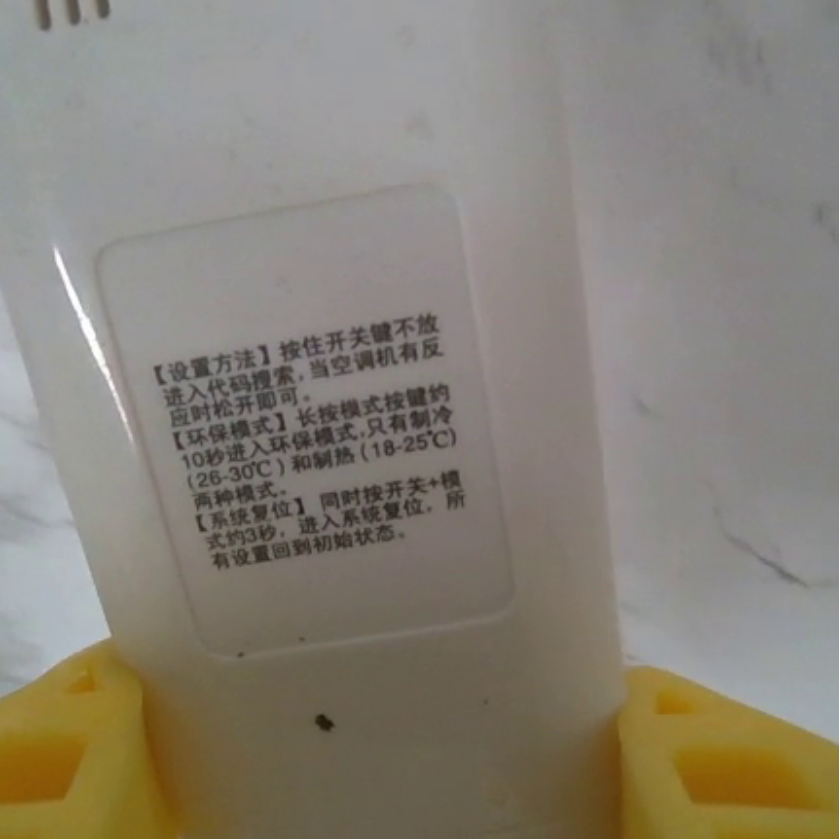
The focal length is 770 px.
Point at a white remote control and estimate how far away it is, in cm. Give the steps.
Location: (328, 384)
Endpoints: (44, 427), (591, 372)
Span in pixels = sqrt((591 - 44)**2 + (427 - 372)**2) = 550 px
Physical span ~ 5.2 cm
Distance = focal length * physical span / span in pixels = 770 * 5.2 / 550 = 7.3 cm
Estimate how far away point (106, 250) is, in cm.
6.8
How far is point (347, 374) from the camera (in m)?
0.07
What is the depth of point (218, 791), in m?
0.08
